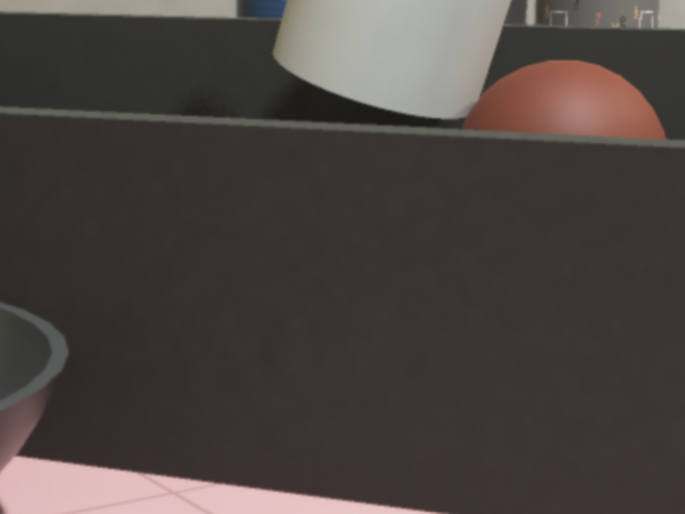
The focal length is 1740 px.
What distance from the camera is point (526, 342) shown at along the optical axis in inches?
13.13

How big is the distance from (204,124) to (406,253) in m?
0.05

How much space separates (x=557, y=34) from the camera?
61.4 cm

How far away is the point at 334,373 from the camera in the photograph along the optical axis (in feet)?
1.14

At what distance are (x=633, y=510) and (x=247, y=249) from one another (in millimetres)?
90

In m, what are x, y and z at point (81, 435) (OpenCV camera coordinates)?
(-0.056, 0.038, 0.370)

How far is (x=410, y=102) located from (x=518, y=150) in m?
0.22

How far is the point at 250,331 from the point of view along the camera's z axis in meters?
0.35

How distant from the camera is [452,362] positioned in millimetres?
339

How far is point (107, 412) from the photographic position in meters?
0.37

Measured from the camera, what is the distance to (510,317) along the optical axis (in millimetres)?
334

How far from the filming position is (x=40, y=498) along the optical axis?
13.77 inches

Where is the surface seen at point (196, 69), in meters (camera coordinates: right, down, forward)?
(-0.055, -0.071, 0.661)

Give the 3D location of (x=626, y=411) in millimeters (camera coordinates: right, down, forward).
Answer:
(53, 29, 330)

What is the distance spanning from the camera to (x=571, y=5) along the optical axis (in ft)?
2.79
